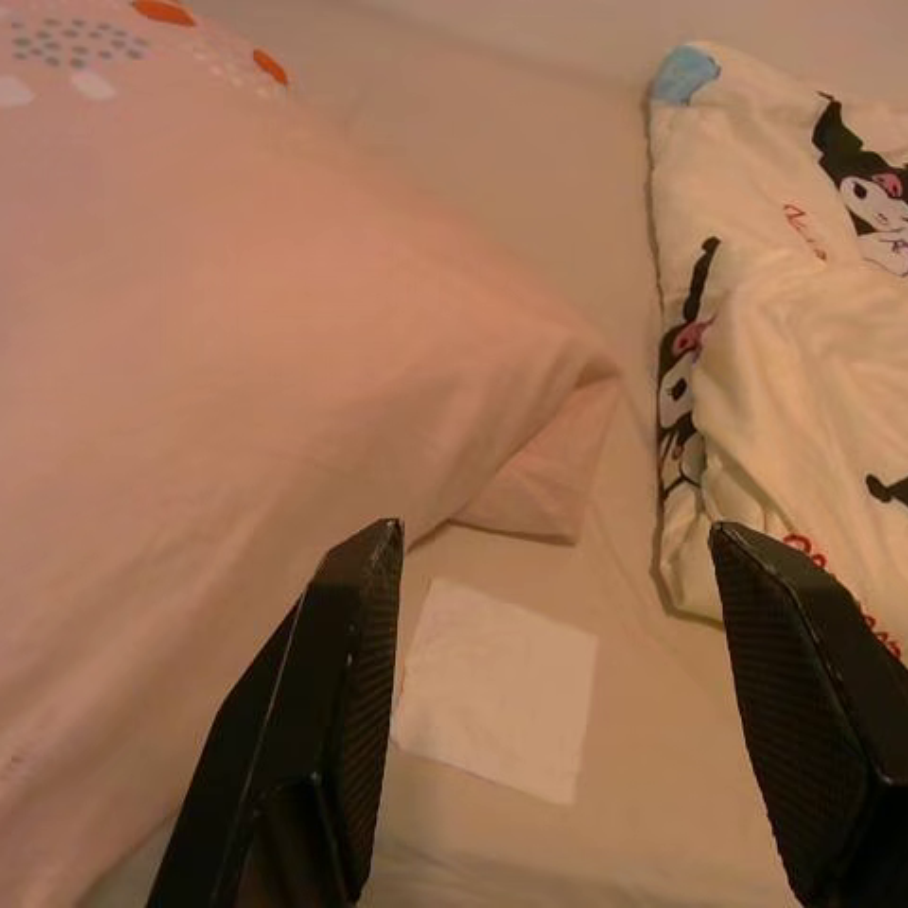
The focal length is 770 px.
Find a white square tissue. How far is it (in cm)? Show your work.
Position in the image: (498, 676)
Endpoints: (407, 658), (587, 722)
Apparent size = sqrt((587 - 407)^2 + (722 - 658)^2) = 191 px
Real size ≈ 10.6 cm
Depth = focal length * real size / apparent size = 770 * 10.6 / 191 = 42.7 cm
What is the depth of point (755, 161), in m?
0.771
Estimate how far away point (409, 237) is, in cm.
38.4
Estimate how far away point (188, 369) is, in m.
0.321
